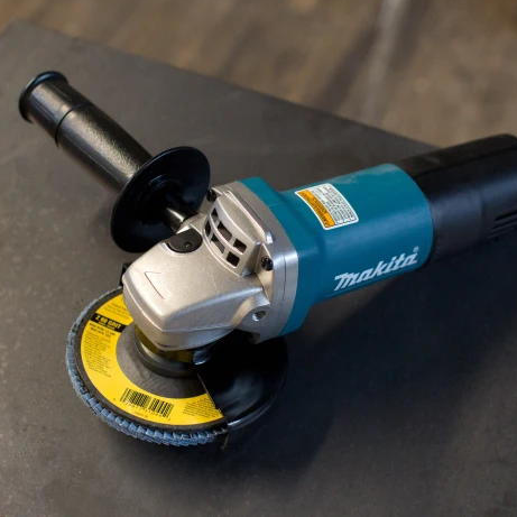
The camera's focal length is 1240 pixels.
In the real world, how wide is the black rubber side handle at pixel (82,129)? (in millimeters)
31 mm
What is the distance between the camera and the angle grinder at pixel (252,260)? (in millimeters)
642 mm
